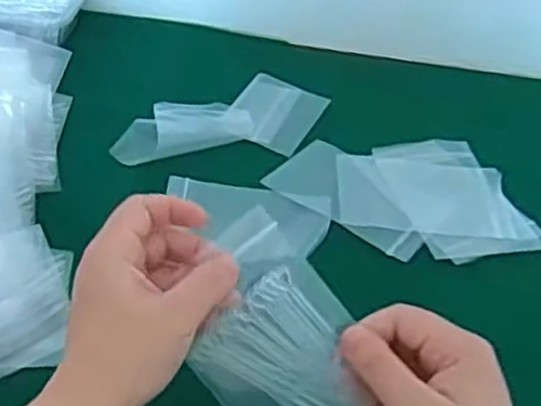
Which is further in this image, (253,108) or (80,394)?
(253,108)

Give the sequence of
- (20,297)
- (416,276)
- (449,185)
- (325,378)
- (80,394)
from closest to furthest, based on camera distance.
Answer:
(80,394) < (325,378) < (20,297) < (416,276) < (449,185)

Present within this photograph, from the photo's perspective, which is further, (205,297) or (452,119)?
(452,119)

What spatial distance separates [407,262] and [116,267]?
0.242 metres

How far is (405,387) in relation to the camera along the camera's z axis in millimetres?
384

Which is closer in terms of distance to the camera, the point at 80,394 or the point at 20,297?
the point at 80,394

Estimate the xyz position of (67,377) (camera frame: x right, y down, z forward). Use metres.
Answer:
(-0.095, 0.082, 0.350)

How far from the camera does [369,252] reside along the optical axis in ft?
1.792

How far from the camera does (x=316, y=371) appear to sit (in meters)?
0.411

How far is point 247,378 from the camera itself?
1.320 ft

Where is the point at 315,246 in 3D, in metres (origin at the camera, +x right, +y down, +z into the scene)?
(0.029, 0.030, 0.545)

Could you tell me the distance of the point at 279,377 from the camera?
0.406m

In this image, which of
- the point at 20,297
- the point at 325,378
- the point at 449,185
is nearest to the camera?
the point at 325,378

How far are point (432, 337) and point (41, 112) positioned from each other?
0.306m

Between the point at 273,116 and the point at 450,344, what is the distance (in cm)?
30.4

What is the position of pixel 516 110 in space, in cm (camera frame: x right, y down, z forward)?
(28.0, -10.8, 95.4)

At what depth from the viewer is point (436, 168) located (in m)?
0.620

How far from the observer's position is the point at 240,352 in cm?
39.9

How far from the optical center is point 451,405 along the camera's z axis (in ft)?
1.237

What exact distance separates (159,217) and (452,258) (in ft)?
0.775

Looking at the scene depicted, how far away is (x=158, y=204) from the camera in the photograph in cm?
39.3

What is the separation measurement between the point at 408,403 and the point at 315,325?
0.190 ft

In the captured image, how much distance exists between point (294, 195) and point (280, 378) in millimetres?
199
